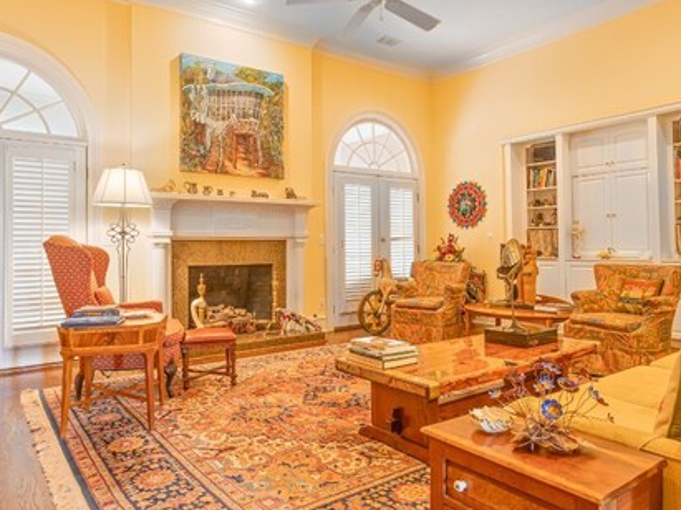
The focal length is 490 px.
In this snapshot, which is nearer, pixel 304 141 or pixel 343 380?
pixel 343 380

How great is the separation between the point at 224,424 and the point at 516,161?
17.9 feet

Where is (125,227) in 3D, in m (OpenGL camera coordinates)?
(-2.21, 0.28, -4.92)

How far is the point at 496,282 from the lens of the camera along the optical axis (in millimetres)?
6924

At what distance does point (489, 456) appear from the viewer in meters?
1.40

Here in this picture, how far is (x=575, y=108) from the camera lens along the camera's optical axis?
612cm

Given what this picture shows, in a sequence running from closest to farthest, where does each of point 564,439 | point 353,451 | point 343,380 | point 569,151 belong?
point 564,439 < point 353,451 < point 343,380 < point 569,151

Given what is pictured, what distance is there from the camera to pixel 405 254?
753cm

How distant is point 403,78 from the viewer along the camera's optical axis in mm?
7442

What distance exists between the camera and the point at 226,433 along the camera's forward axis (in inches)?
116

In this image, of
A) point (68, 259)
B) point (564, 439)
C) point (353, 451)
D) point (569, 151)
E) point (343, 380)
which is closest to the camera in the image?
point (564, 439)

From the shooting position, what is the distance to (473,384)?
2.70m

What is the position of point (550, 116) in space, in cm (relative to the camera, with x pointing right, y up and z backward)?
(270, 179, -636)

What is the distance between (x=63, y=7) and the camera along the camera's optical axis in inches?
182

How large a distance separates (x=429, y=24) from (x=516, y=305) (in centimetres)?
284

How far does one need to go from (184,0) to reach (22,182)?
2577 mm

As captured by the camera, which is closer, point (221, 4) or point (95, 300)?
point (95, 300)

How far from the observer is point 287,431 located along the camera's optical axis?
2997 mm

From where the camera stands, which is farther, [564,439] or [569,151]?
[569,151]

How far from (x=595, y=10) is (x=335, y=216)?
396 centimetres

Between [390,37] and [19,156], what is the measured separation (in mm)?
4566

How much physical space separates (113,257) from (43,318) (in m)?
0.84

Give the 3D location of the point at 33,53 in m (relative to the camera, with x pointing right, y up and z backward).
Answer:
(-2.91, 1.91, -4.45)
